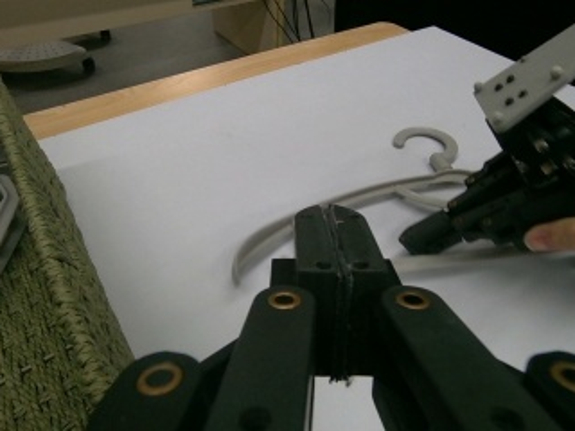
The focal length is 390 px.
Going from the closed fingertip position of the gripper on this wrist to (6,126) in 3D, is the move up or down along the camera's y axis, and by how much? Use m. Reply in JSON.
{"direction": "up", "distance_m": 0.054}

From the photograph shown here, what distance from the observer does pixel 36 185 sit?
183mm

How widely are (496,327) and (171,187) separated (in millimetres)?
282

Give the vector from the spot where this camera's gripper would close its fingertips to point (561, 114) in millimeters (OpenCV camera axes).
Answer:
(142, -63, 100)

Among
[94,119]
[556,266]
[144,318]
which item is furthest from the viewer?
[94,119]

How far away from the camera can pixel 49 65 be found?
5.222 ft

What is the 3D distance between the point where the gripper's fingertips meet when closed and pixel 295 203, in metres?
0.230

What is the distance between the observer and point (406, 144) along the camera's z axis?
1.352ft

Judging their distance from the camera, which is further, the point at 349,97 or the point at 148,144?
the point at 349,97

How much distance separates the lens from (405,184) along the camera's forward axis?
1.190 feet

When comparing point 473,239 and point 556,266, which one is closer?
point 473,239

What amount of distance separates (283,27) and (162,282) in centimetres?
166.4

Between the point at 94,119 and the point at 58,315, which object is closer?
the point at 58,315

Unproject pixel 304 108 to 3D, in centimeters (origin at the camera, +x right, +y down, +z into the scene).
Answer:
(2.0, -12.4, 45.3)

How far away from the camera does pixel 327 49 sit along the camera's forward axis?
60.7 cm

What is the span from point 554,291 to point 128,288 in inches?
12.27

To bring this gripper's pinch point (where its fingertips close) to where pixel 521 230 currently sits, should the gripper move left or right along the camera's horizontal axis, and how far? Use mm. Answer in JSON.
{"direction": "right", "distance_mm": 136}

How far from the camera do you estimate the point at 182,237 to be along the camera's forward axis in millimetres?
311

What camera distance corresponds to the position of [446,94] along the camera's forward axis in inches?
19.26

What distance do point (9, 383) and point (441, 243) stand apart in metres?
0.288

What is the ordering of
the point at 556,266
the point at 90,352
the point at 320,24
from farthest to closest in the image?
the point at 320,24 → the point at 556,266 → the point at 90,352

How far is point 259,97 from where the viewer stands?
46.6 centimetres

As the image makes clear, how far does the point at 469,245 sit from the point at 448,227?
0.051m

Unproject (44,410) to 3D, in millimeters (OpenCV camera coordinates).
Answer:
(-133, 107, 211)

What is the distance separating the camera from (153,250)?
0.301 m

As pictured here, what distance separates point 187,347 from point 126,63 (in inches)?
72.84

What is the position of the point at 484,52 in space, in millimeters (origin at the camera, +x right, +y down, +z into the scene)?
(293, -242, 577)
